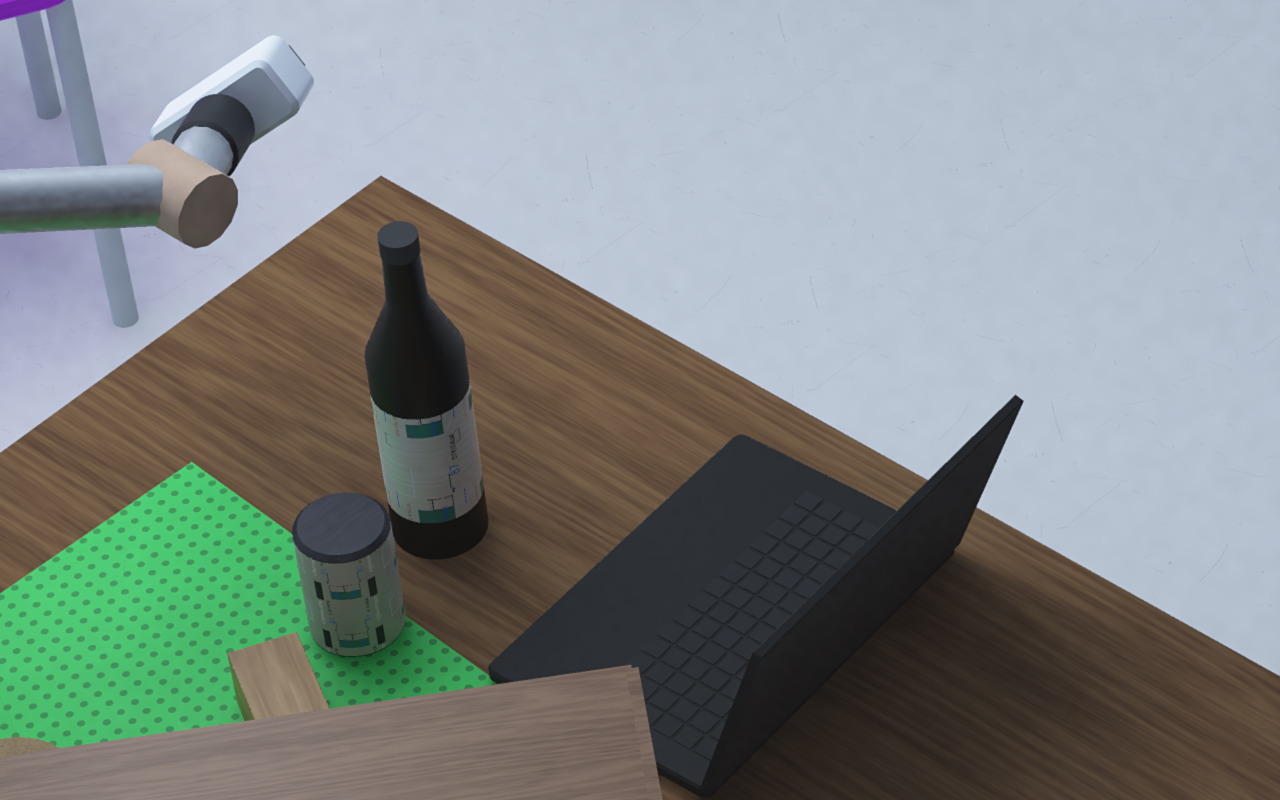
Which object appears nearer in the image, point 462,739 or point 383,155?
point 462,739

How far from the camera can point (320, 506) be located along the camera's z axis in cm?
299.5

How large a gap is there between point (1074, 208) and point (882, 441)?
0.410m

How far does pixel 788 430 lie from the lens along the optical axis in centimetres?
318.1

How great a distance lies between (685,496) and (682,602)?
11.4 centimetres

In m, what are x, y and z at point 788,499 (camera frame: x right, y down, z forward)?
(0.115, 0.077, 3.105)

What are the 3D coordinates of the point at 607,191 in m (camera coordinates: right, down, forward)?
(-0.035, -0.227, 4.356)

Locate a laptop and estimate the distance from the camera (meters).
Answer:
(742,587), 3.038 meters

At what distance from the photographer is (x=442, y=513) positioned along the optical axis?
3070mm

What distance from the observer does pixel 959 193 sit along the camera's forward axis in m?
4.313

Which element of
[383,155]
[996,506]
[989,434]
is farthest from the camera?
[383,155]

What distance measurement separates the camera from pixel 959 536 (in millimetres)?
3042

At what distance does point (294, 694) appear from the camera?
115.42 inches

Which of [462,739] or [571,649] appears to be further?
[571,649]

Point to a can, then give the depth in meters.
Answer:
[349,574], 2.965 meters

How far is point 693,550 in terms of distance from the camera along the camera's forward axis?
10.077 feet

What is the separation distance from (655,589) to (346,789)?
18.40 inches

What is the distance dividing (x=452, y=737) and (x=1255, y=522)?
4.769 ft

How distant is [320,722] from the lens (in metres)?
2.685
